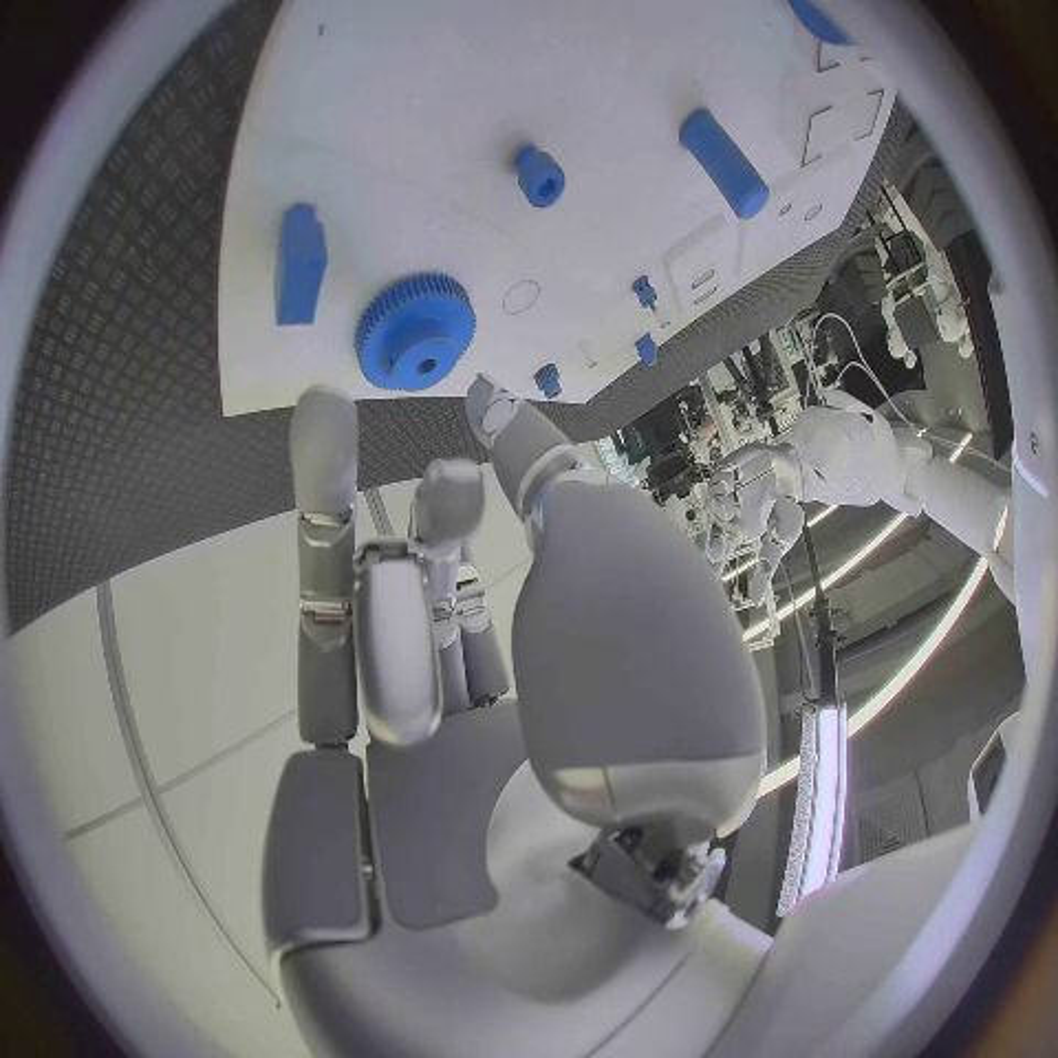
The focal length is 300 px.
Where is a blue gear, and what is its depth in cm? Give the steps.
Pixel: (417, 329)
Edge pixels: (415, 276), (415, 389)
Apparent size = 389 - 276 = 113 px
Real size ≈ 4.7 cm
Distance = focal length * real size / apparent size = 300 * 4.7 / 113 = 12.5 cm
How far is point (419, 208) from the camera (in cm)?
7.9
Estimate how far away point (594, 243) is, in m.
0.13
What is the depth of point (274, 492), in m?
0.19
